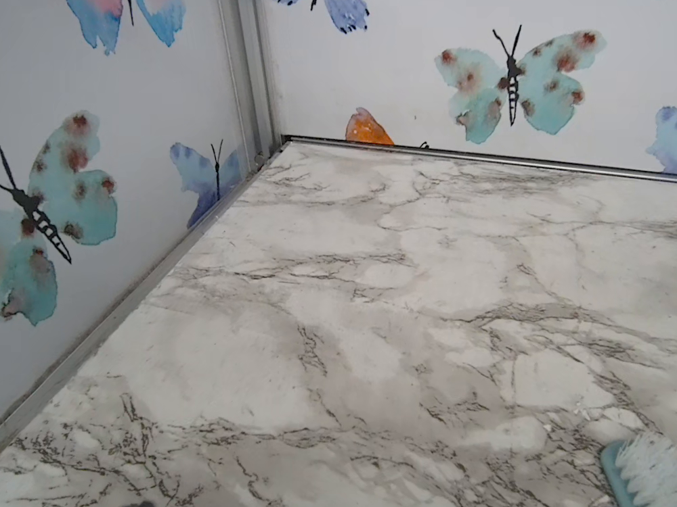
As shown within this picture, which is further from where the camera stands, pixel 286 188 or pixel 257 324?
pixel 286 188

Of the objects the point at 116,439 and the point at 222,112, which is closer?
the point at 116,439

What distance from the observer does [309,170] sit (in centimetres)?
46.6

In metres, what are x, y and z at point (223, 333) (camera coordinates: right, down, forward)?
(-0.073, 0.049, 0.295)

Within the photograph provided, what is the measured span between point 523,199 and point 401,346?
20.2 cm

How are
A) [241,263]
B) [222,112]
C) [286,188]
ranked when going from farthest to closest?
[222,112]
[286,188]
[241,263]

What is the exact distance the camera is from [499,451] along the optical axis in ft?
0.719

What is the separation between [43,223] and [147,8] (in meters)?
0.184

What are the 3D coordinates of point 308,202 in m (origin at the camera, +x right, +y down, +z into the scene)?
(-0.026, -0.042, 0.416)

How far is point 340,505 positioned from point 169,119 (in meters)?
0.345

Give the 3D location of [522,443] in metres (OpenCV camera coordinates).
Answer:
(0.093, 0.090, 0.222)

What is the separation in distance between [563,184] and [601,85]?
9.8 cm

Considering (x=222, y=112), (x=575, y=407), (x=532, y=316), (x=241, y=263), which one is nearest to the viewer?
(x=575, y=407)

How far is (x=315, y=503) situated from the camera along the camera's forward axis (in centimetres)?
20.7

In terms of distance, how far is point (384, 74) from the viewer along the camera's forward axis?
0.480 metres

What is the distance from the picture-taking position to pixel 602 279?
0.310 metres

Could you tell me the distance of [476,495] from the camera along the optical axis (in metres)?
0.204

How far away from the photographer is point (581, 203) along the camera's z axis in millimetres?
386

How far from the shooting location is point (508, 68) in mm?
437

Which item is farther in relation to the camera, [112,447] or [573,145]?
[573,145]

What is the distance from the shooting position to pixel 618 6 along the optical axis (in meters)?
0.383

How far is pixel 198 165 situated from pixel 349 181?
152 millimetres

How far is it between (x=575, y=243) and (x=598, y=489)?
19.0cm
